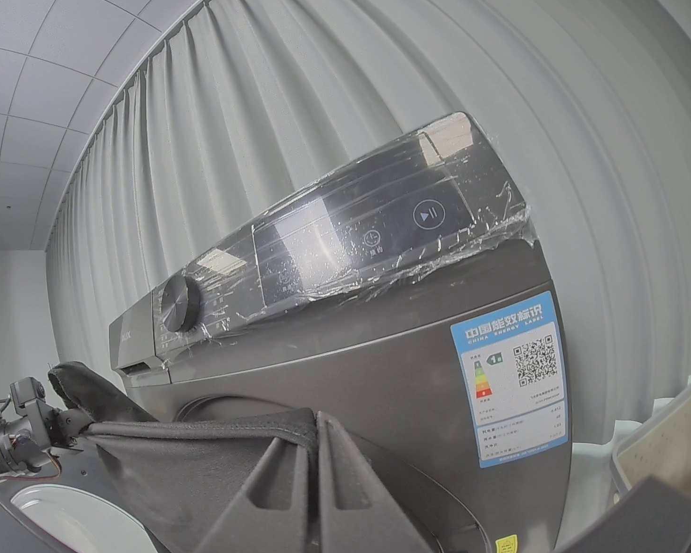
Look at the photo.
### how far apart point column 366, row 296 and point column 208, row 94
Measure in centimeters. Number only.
133.1

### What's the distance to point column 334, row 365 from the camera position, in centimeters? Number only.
16.8

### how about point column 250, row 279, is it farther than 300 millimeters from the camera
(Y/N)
N

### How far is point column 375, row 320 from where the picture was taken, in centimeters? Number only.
15.7

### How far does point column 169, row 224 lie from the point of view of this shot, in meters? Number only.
0.942

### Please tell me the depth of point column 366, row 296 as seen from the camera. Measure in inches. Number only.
6.1

